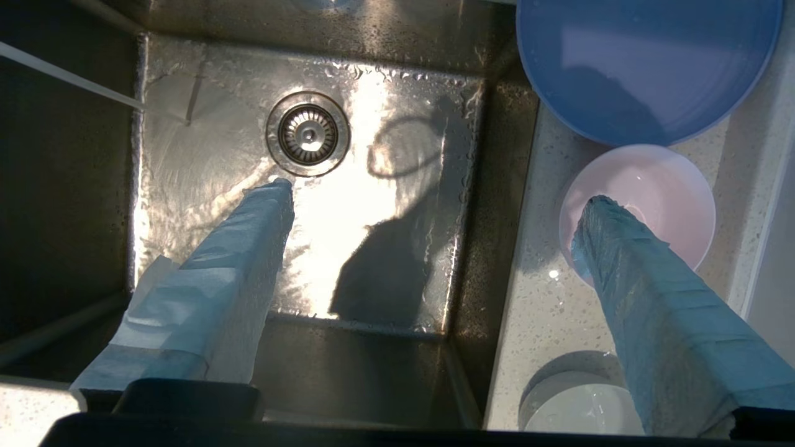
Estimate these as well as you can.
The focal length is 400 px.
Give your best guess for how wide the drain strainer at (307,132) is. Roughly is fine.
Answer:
11 centimetres
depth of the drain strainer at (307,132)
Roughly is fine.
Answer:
57 centimetres
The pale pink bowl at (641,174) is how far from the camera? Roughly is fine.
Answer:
33 centimetres
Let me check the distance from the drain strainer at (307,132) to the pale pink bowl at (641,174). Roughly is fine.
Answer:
41 centimetres
